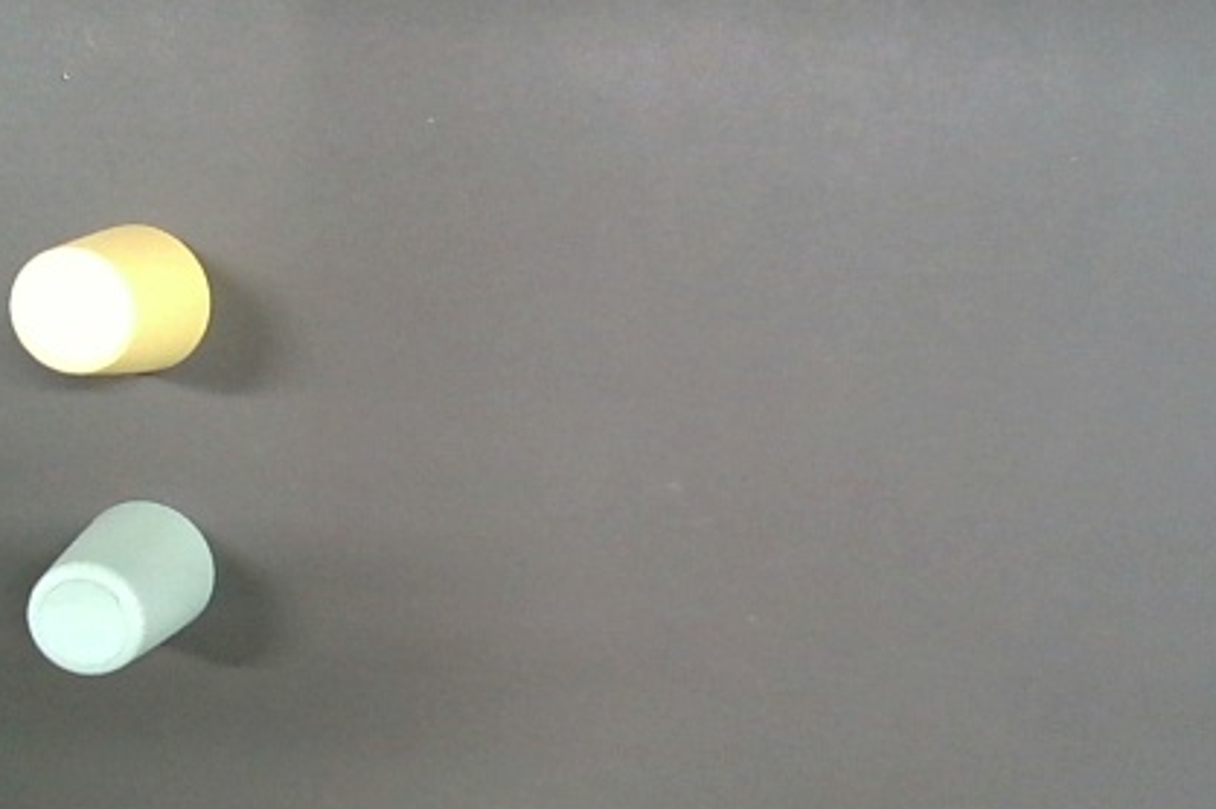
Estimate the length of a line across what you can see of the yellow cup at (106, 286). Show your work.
True size: about 6.3 cm
Opposite edges: (98, 235), (121, 373)
Size in the image = sqrt((121 - 98)^2 + (373 - 235)^2) = 140 px
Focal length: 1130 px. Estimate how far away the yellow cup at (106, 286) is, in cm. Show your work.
Distance = focal length * true size / size in the image = 1130 * 6.3 / 140 = 50.9 cm
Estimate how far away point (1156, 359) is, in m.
0.588
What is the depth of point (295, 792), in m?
0.642
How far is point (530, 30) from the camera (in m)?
0.552
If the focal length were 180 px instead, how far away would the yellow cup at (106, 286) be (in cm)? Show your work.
Distance = focal length * true size / size in the image = 180 * 6.3 / 140 = 8.1 cm
